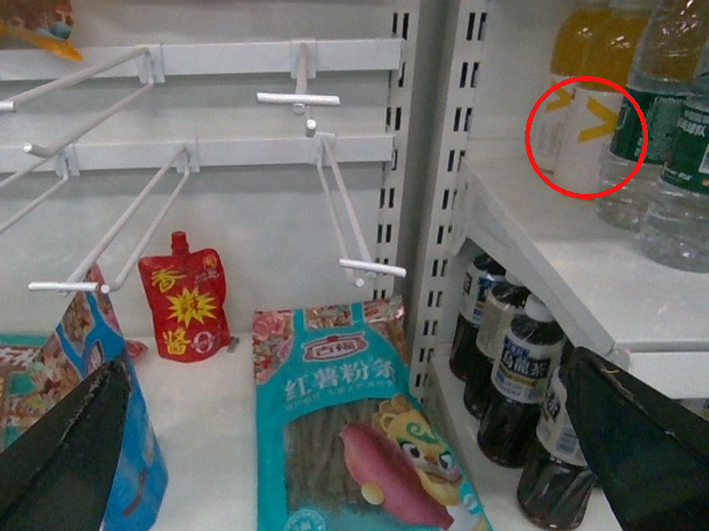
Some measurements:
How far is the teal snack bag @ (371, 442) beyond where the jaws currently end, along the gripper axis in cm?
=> 26.7 centimetres ahead.
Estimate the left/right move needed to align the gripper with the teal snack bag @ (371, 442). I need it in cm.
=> 6.5 centimetres right, more or less.
